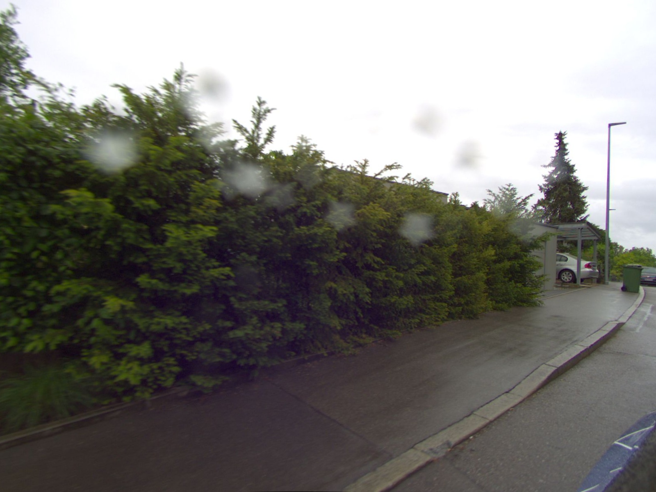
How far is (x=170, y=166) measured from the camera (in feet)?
11.7

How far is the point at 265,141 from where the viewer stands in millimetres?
4557

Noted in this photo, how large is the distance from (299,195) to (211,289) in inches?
52.4

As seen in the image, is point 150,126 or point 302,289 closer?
point 150,126

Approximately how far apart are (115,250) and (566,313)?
9277 millimetres

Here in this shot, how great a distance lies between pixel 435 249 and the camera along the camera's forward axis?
7.32 metres

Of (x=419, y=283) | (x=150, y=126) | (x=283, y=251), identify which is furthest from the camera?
(x=419, y=283)

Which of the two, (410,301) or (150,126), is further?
(410,301)

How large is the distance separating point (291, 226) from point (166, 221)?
4.96ft

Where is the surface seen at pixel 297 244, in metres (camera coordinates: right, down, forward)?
(-0.34, -0.02, 4.33)

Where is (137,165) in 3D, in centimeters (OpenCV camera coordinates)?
(-153, -62, 316)

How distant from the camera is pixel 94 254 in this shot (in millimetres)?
3346

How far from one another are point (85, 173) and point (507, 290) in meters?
9.03

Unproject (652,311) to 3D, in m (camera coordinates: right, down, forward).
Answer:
(8.03, 1.56, 10.70)

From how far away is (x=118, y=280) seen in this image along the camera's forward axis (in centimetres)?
340

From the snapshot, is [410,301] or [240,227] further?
[410,301]

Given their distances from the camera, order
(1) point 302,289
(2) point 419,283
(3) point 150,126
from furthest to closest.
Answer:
(2) point 419,283, (1) point 302,289, (3) point 150,126

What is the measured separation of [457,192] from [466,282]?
1.89 meters

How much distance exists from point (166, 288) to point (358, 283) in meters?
2.86

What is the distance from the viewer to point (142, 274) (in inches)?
126

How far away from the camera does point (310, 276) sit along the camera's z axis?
4.92m

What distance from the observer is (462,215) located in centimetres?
798

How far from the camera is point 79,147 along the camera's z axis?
3268mm
